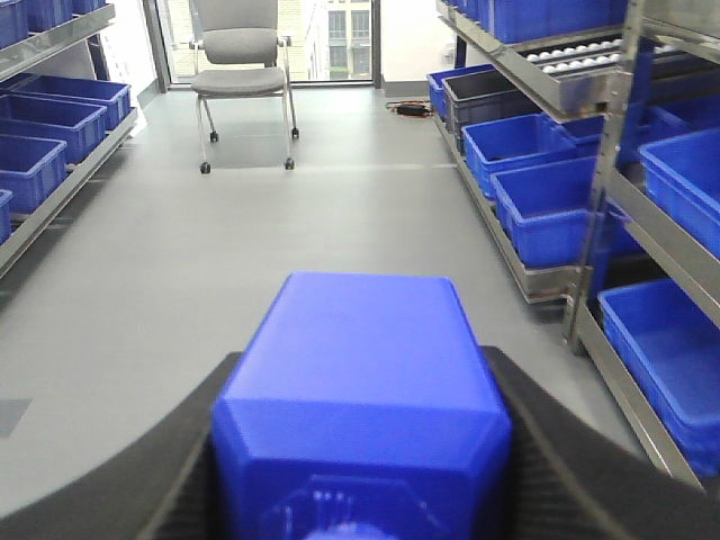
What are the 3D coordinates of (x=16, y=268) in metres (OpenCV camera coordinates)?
(-1.321, 0.063, 2.167)

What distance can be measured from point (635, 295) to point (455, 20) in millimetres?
1564

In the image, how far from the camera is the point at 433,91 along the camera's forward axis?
2.978 metres

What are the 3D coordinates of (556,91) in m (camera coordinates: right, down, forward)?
(0.490, -0.399, 1.391)

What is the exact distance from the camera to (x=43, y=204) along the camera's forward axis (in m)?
2.112

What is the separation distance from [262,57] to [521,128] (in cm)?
155.3

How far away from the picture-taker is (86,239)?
234.5 cm

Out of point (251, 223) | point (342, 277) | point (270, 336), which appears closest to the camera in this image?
point (270, 336)

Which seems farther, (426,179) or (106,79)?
(106,79)

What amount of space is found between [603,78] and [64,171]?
6.645 feet

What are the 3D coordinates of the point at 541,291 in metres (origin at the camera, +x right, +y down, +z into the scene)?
(0.534, 0.117, 1.632)

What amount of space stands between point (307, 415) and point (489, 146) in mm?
2362

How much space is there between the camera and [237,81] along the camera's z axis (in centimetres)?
289.2

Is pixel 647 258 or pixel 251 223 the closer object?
pixel 647 258

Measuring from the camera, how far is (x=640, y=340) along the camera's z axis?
141.7cm

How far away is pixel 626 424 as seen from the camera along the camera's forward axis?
4.547 feet

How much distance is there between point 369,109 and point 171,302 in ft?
7.388

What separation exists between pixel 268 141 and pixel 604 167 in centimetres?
226.9

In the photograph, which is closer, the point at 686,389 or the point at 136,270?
the point at 686,389

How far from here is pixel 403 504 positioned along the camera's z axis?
3.03 inches

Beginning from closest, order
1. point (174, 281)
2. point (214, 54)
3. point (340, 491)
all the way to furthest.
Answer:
point (340, 491), point (174, 281), point (214, 54)

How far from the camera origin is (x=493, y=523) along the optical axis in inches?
3.35

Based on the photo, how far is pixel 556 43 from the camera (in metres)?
1.732
